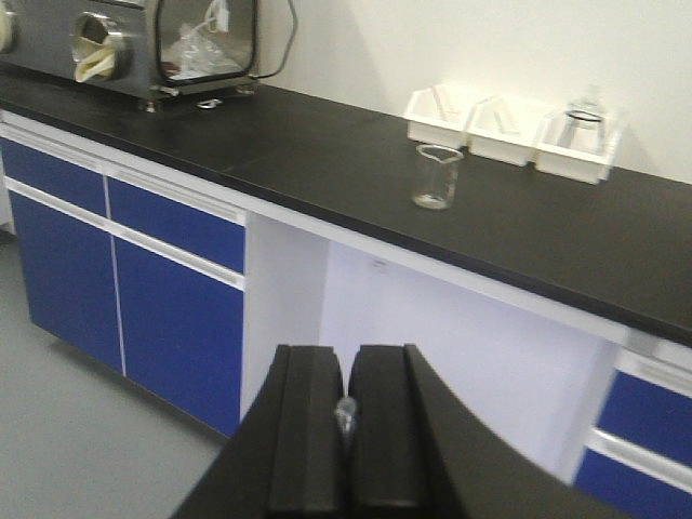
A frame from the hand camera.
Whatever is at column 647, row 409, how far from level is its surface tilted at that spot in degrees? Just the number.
88
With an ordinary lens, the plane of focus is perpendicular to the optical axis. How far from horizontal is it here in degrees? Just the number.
61
